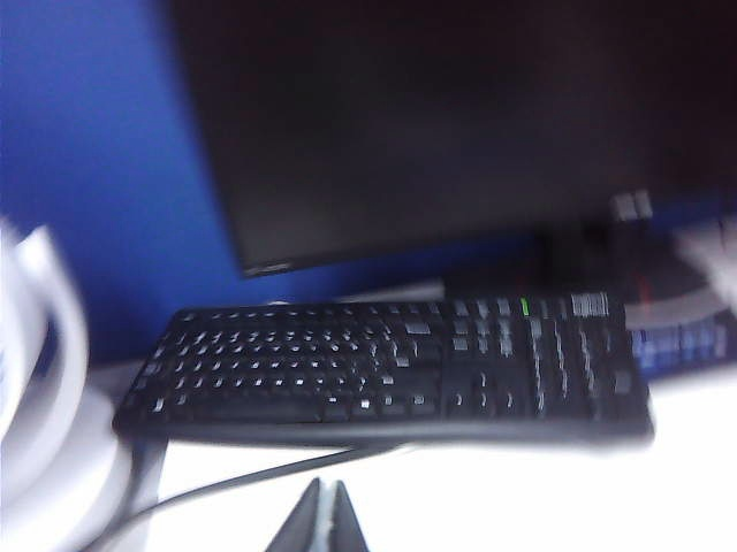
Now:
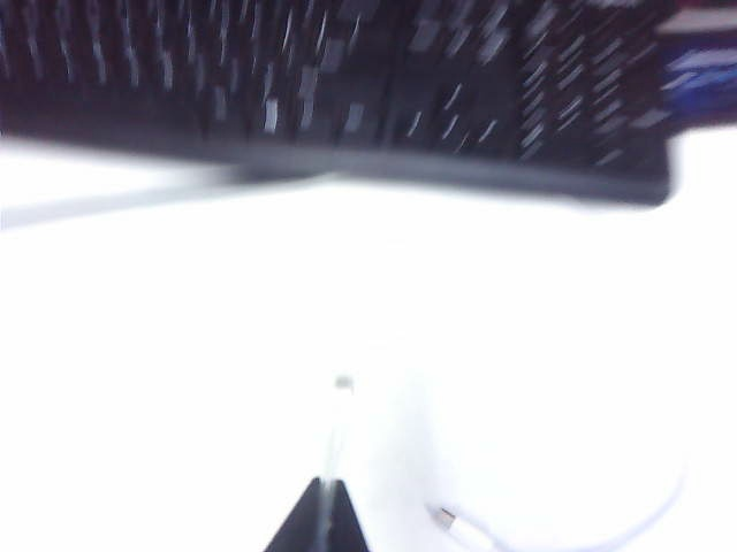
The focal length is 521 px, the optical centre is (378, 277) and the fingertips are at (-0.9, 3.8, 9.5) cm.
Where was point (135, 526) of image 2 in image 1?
out of view
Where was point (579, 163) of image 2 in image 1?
[582, 417]
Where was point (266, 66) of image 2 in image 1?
[360, 377]
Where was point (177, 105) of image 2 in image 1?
[305, 409]
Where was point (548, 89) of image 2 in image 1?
[549, 369]
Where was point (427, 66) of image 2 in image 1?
[464, 363]
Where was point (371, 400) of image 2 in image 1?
out of view
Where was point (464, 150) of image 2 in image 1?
[496, 416]
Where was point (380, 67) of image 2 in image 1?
[432, 369]
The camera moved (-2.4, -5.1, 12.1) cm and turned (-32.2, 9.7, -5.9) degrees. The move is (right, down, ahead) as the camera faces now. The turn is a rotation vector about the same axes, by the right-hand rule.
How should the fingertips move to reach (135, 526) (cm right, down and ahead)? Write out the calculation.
Same point in image 1: out of view, so can't triangulate
Estimated depth ≈ 22.8 cm
Right of the camera = (x − centre x) × depth ÷ focal length = (135 − 378) × 22.8 ÷ 521 = -10.6 cm
Down from the camera = (y − centre y) × depth ÷ focal length = (526 − 277) × 22.8 ÷ 521 = 10.9 cm
Offset = (right, down, depth) − fingertips = (-10.6, 10.9, 22.8) − (-0.9, 3.8, 9.5) = (-9.7, 7.1, 13.3) cm
Between the fingers? no
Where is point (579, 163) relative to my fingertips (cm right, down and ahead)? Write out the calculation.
Same point in image 1: (582, 417)
Lens distortion: small
Without the rotation = (582, 417) rotated by (32.2, -9.7, 5.9) degrees = (485, 132)
Disparity in x = 485 − 579 = -94 px
Pixels from centre = 485 − 378 = 107 px
Depth = (focal length × move right − pixels from centre × move ahead) ÷ disparity = (521 × (-2.4) − 107 × 12.1) ÷ (-94) = (-1250.4 − 1294.7) ÷ (-94) = -2545.1 ÷ (-94) = 27.1 cm
Right of the camera = (x − centre x) × depth ÷ focal length = (579 − 378) × 27.1 ÷ 521 = 10.5 cm
Down from the camera = (y − centre y) × depth ÷ focal length = (163 − 277) × 27.1 ÷ 521 = -5.9 cm
Offset = (right, down, depth) − fingertips = (10.5, -5.9, 27.1) − (-0.9, 3.8, 9.5) = (11.4, -9.7, 17.6) cm
Between the fingers? no
